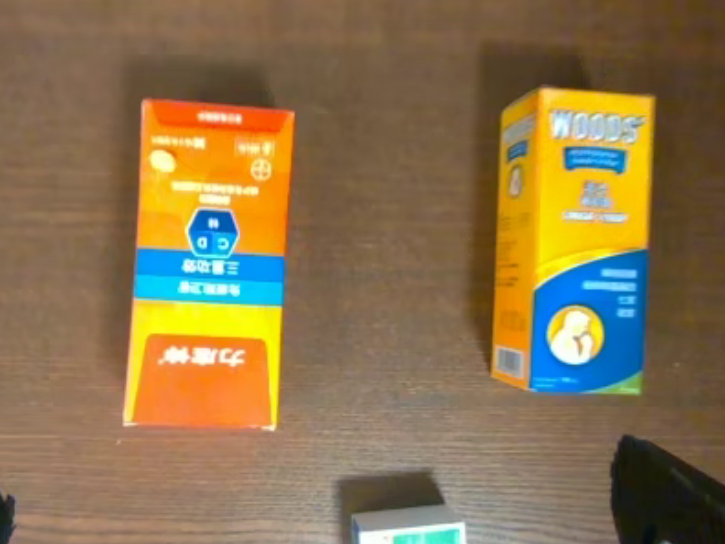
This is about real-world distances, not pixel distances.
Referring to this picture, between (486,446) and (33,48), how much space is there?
316 millimetres

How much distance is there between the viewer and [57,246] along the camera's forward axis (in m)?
0.283

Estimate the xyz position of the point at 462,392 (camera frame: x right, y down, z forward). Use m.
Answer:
(0.052, 0.064, 0.327)

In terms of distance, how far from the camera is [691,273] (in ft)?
1.171

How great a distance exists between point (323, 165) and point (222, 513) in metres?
0.187

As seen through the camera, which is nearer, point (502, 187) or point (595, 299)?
point (595, 299)

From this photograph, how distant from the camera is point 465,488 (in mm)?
327

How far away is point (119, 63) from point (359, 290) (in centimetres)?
17.2

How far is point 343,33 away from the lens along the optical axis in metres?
0.319

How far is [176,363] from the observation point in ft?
0.835

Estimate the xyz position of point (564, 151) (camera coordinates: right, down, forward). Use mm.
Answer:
(93, -57, 292)

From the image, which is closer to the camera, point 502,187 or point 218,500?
point 218,500

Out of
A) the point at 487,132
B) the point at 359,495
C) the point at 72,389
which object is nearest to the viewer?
the point at 72,389

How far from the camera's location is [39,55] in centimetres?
28.2

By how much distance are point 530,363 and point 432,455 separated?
75 millimetres

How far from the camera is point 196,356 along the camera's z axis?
0.257m

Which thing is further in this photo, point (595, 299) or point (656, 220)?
point (656, 220)

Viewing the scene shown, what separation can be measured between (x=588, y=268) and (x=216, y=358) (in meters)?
0.177

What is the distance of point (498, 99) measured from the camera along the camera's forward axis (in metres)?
0.338

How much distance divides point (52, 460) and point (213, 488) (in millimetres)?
82

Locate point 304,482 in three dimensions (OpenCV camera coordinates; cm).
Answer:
(-3.1, 10.9, 30.8)

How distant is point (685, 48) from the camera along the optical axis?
14.32 inches

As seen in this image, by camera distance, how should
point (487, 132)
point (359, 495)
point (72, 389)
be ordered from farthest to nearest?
1. point (487, 132)
2. point (359, 495)
3. point (72, 389)
